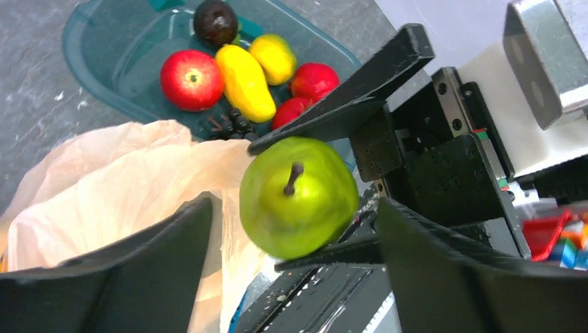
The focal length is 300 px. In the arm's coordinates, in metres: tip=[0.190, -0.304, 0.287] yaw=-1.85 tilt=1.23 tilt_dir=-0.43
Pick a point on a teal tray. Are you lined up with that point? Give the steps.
Teal tray: pixel (90, 76)
Spot straight below the gripper: (294, 204)
Error right in the image: about -0.149 m
Error up in the image: about 0.154 m
Image right, in the arm's axes = (cos(yaw), sin(yaw)) = (cos(-1.85), sin(-1.85)) = (-0.276, -0.961)
Image up, in the arm's axes = (-sin(yaw), cos(yaw)) = (0.961, -0.276)
Move = error right * image right + error up * image up = -0.149 * (-0.276, -0.961) + 0.154 * (0.961, -0.276) = (0.189, 0.101) m
New position = tip + move = (0.190, -0.304) + (0.189, 0.101) = (0.379, -0.203) m
Distance to move = sqrt(0.189^2 + 0.101^2) = 0.214 m
Lined up (within 0.02 m)? 0.214 >= 0.02, so no
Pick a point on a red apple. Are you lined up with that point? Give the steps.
Red apple: pixel (192, 80)
Spot straight below the gripper: (294, 204)
Error right in the image: about -0.052 m
Error up in the image: about 0.181 m
Image right, in the arm's axes = (cos(yaw), sin(yaw)) = (cos(-1.85), sin(-1.85)) = (-0.276, -0.961)
Image up, in the arm's axes = (-sin(yaw), cos(yaw)) = (0.961, -0.276)
Move = error right * image right + error up * image up = -0.052 * (-0.276, -0.961) + 0.181 * (0.961, -0.276) = (0.188, 0.000) m
New position = tip + move = (0.190, -0.304) + (0.188, 0.000) = (0.378, -0.304) m
Distance to move = sqrt(0.188^2 + 0.000^2) = 0.188 m
Lined up (within 0.02 m)? 0.188 >= 0.02, so no
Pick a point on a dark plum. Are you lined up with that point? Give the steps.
Dark plum: pixel (214, 21)
Spot straight below the gripper: (294, 204)
Error right in the image: about -0.033 m
Error up in the image: about 0.289 m
Image right, in the arm's axes = (cos(yaw), sin(yaw)) = (cos(-1.85), sin(-1.85)) = (-0.276, -0.961)
Image up, in the arm's axes = (-sin(yaw), cos(yaw)) = (0.961, -0.276)
Move = error right * image right + error up * image up = -0.033 * (-0.276, -0.961) + 0.289 * (0.961, -0.276) = (0.287, -0.048) m
New position = tip + move = (0.190, -0.304) + (0.287, -0.048) = (0.477, -0.352) m
Distance to move = sqrt(0.287^2 + (-0.048)^2) = 0.291 m
Lined up (within 0.02 m)? 0.291 >= 0.02, so no
